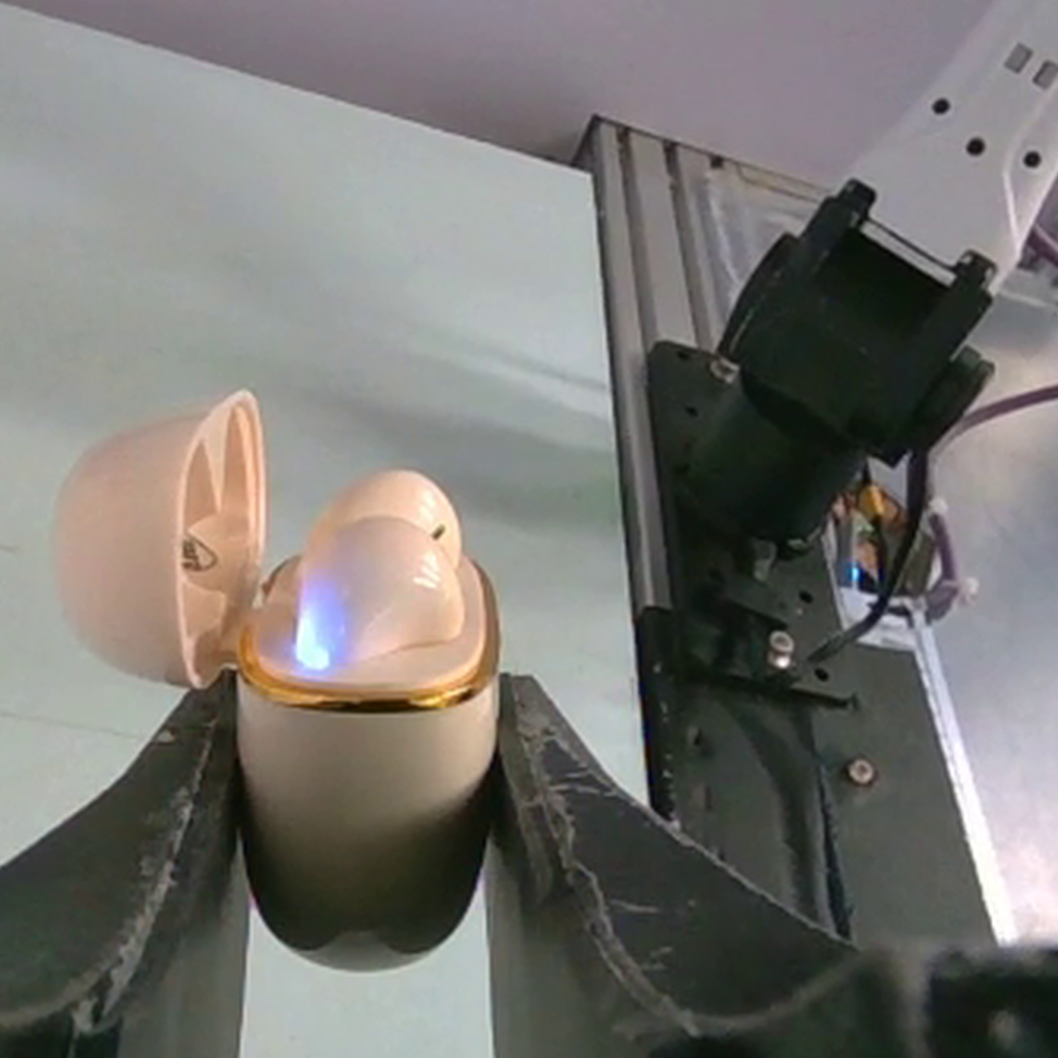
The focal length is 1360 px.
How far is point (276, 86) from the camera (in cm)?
72.5
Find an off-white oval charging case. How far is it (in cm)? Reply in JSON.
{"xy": [371, 674], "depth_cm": 10.9}
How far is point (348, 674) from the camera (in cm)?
10.9
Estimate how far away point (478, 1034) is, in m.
0.39
